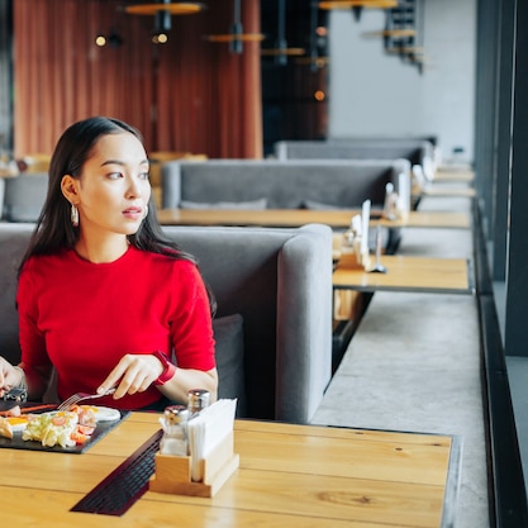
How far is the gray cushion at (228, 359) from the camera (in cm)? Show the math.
Opposite edges: (234, 313), (239, 417)
Real size ≈ 29.7 cm
Size in pixels = sqrt((239 - 234)^2 + (417 - 313)^2) = 104 px
Focal length ≈ 1090 px
Depth = focal length * real size / size in pixels = 1090 * 29.7 / 104 = 311.3 cm
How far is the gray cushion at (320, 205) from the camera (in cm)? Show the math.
Opposite edges: (302, 203), (342, 209)
Real size ≈ 29.7 cm
Size in pixels = sqrt((342 - 302)^2 + (209 - 203)^2) = 40 px
Depth = focal length * real size / size in pixels = 1090 * 29.7 / 40 = 809.3 cm
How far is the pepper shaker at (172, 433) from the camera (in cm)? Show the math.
Opposite edges: (175, 405), (172, 455)
Real size ≈ 7.7 cm
Size in pixels = sqrt((175 - 172)^2 + (455 - 405)^2) = 50 px
Depth = focal length * real size / size in pixels = 1090 * 7.7 / 50 = 167.9 cm
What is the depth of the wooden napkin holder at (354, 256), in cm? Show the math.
Opposite edges: (336, 264), (372, 265)
Real size ≈ 15.6 cm
Size in pixels = sqrt((372 - 336)^2 + (265 - 264)^2) = 36 px
Depth = focal length * real size / size in pixels = 1090 * 15.6 / 36 = 472.3 cm
